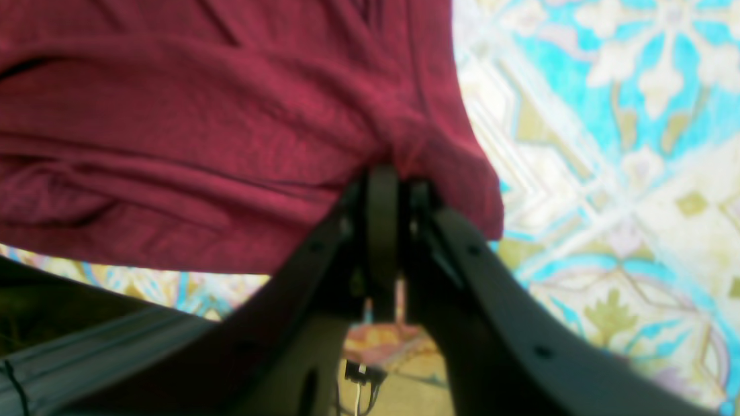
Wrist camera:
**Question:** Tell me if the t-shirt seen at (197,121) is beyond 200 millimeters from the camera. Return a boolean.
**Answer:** false

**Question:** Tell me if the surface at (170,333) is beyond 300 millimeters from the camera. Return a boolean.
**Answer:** true

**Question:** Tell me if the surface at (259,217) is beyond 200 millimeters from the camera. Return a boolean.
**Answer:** false

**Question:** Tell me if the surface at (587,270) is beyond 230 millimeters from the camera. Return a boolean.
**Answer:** false

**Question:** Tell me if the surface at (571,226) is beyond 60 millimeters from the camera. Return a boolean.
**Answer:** true

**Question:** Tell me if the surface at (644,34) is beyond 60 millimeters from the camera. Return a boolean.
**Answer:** true

